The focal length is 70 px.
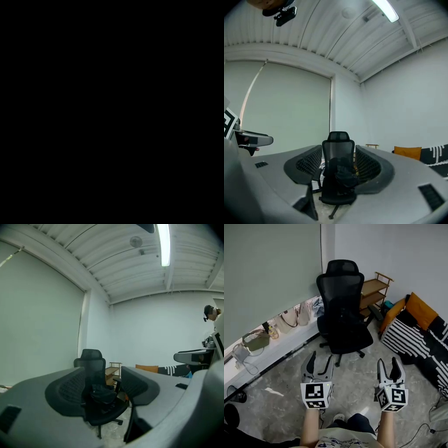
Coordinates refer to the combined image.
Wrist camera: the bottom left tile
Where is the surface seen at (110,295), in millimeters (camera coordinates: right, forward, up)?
(-15, 2173, 1460)

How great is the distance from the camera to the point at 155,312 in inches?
73.25

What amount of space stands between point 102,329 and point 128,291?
64.24 inches

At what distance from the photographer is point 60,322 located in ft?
2.949

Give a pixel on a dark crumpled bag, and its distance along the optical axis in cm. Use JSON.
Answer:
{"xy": [104, 396], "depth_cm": 69.8}

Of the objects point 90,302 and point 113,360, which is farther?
point 113,360

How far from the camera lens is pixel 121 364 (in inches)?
74.87

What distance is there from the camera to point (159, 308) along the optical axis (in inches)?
71.93

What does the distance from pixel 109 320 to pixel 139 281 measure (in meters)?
1.590

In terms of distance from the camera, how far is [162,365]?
5.015 feet

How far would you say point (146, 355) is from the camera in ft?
5.755

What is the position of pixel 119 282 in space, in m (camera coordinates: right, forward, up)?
(0.275, 1.650, 1.581)

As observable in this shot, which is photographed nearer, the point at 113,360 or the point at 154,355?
the point at 154,355

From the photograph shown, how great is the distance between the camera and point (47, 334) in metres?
0.684

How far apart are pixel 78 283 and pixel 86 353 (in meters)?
1.554

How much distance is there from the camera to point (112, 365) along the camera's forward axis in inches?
76.75

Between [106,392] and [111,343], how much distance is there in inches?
59.99
